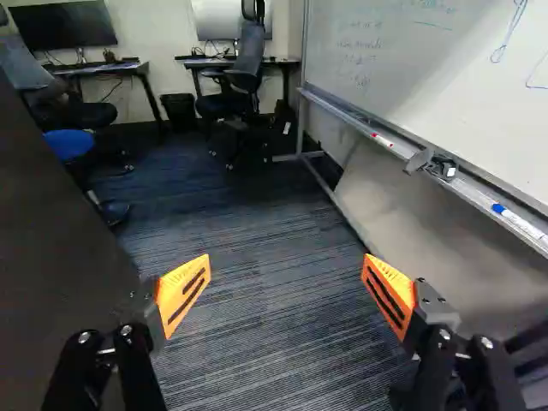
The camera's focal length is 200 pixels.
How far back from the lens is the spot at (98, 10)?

Approximately 179.0 cm

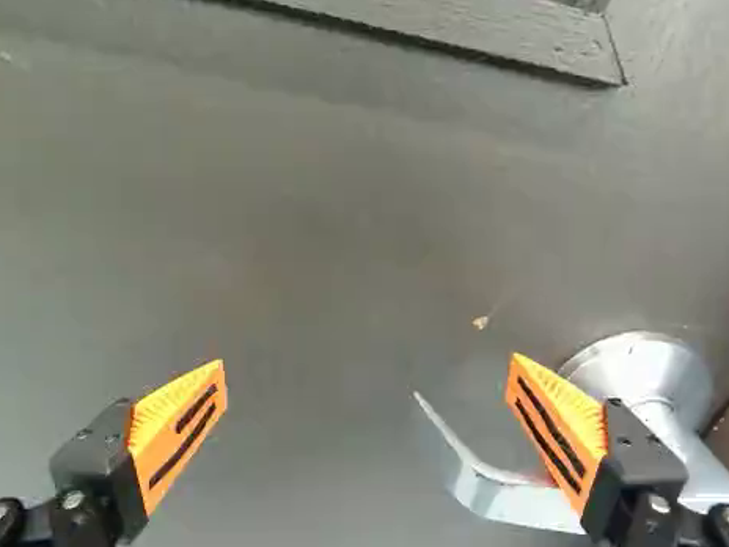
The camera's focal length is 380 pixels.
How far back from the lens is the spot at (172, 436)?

Approximately 13.7 cm

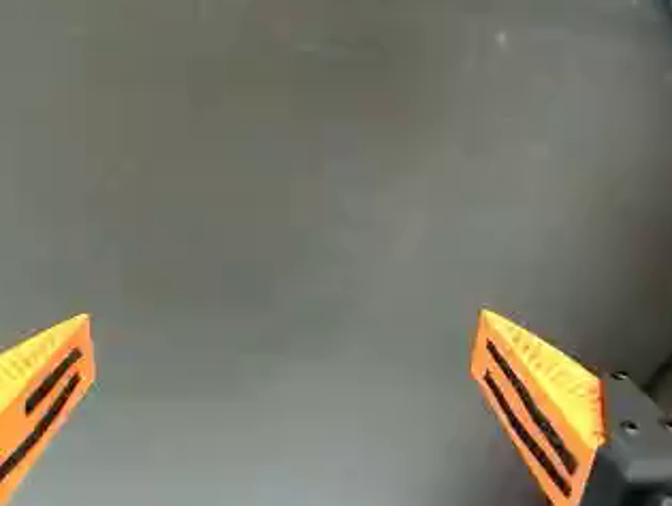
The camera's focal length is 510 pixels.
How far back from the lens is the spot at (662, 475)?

Approximately 12.8 cm

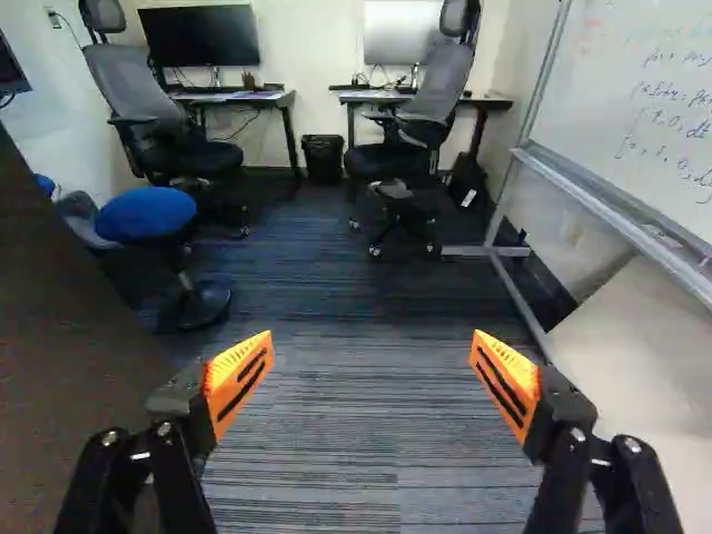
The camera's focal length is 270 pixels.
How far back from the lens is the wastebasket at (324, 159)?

Approximately 238.9 cm

